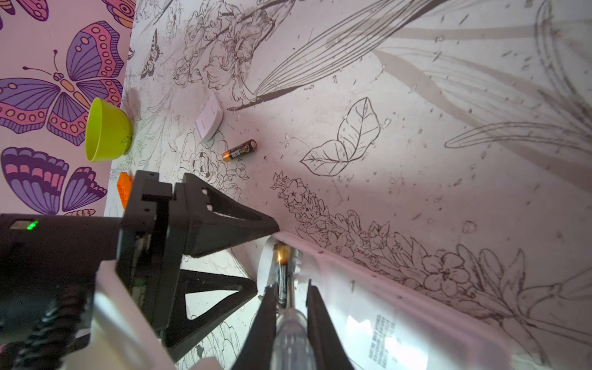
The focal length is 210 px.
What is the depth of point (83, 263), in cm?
10.3
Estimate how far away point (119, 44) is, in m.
0.491
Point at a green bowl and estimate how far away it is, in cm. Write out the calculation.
Location: (109, 131)
Opposite edges: (105, 160), (112, 105)
Size in the image = sqrt((112 - 105)**2 + (160 - 105)**2) = 55 px
Physical size ~ 9.5 cm
Depth = focal length * physical size / size in the image = 210 * 9.5 / 55 = 36.3 cm
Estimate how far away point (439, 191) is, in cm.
11.7
